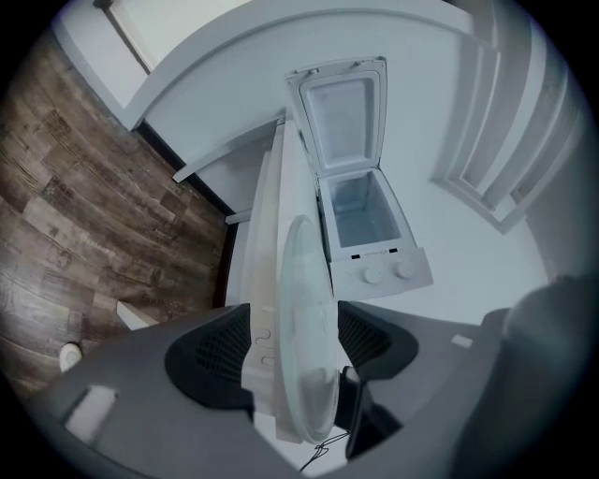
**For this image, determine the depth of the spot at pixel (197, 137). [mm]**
Around 482 millimetres

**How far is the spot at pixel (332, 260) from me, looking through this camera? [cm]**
Around 35.6 centimetres

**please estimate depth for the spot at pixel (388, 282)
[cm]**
Around 27.1 centimetres

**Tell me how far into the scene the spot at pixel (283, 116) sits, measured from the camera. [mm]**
Around 443 millimetres

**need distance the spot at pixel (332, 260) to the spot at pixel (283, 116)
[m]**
Around 0.553 metres

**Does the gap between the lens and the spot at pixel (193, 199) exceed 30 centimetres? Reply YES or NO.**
YES

